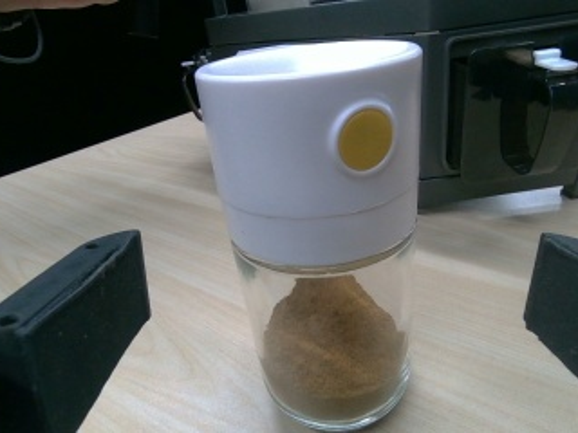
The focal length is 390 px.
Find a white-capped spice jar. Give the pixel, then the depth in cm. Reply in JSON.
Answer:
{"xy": [318, 224], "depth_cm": 9.8}

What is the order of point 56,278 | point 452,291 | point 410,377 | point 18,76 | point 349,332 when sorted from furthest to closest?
point 18,76 > point 452,291 > point 410,377 > point 349,332 > point 56,278

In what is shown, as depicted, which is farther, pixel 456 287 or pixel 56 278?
pixel 456 287

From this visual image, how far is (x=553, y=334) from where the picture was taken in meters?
0.085

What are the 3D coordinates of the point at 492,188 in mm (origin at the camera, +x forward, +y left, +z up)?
(276, -145, 20)

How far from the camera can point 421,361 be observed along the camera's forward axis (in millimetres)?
172

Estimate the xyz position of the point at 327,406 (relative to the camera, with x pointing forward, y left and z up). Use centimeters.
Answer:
(13.6, -1.4, -6.6)

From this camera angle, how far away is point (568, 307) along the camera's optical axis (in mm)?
80

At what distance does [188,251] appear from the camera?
0.910 ft

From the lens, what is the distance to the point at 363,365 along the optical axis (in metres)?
0.127

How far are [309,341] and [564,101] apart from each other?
0.580 ft

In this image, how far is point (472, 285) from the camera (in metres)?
0.212

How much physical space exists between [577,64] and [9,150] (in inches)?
30.66

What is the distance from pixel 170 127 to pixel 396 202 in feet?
1.885

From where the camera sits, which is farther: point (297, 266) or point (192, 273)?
point (192, 273)

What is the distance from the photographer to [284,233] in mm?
101

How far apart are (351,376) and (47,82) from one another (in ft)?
2.540

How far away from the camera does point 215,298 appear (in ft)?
0.747
